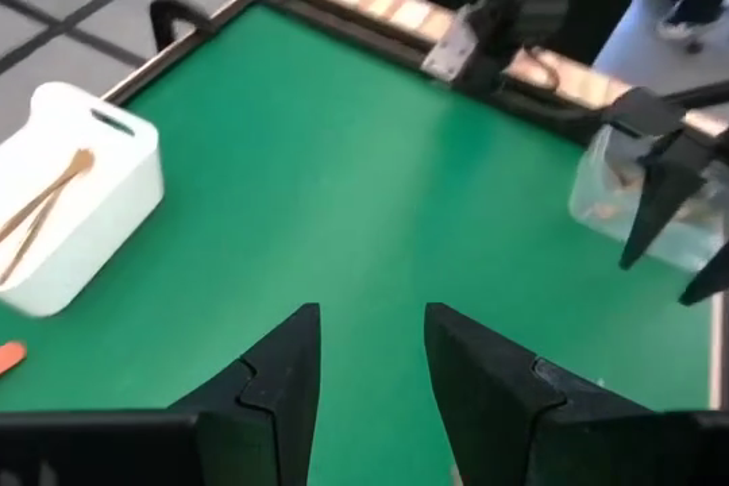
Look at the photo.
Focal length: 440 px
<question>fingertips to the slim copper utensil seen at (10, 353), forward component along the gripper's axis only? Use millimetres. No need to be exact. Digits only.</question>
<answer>222</answer>
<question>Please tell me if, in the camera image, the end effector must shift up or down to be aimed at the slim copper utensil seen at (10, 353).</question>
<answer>down</answer>
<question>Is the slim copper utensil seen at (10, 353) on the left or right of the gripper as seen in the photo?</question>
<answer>left</answer>
